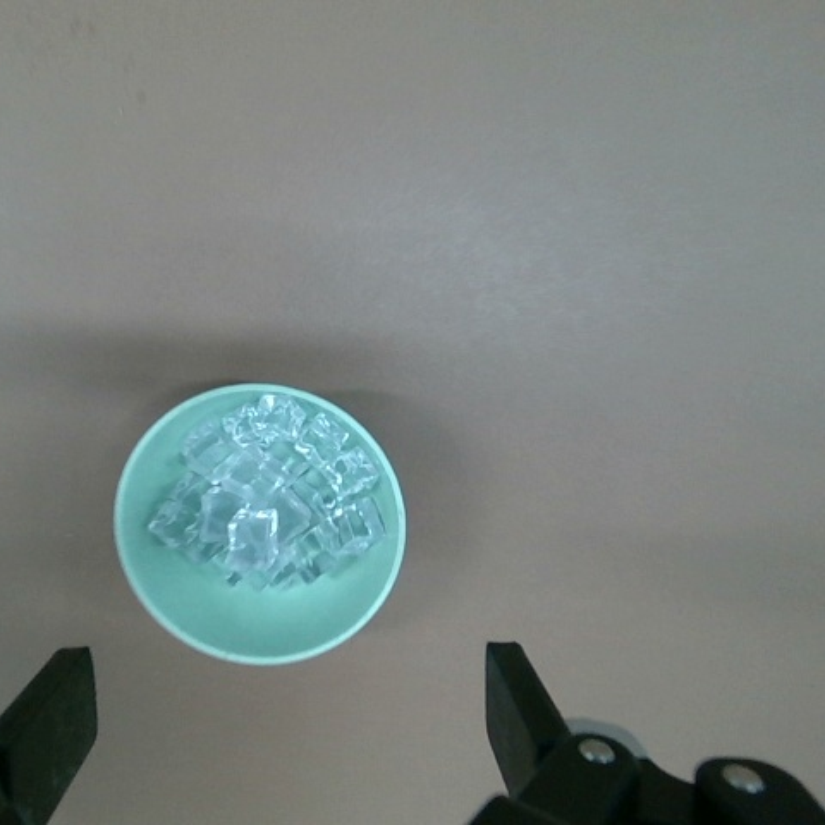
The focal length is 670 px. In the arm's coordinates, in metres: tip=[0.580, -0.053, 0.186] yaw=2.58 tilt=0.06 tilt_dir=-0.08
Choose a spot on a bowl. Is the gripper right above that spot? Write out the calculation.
Bowl: at (169, 592)
Spot straight below the gripper: (325, 490)
Gap right in the picture ≈ -0.076 m
Gap up in the picture ≈ -0.049 m
Picture right, in the arm's axes = (cos(yaw), sin(yaw)) = (cos(2.58), sin(2.58)) = (-0.846, 0.533)
Picture up, in the arm's axes = (-sin(yaw), cos(yaw)) = (-0.533, -0.846)
Move = gap right * picture right + gap up * picture up = -0.076 * (-0.846, 0.533) + (-0.049) * (-0.533, -0.846) = (0.090, 0.001) m
New position = tip + move = (0.580, -0.053) + (0.090, 0.001) = (0.670, -0.052) m
Distance to move = sqrt(0.090^2 + 0.001^2) = 0.090 m
Lined up (within 0.02 m)? 0.090 >= 0.02, so no
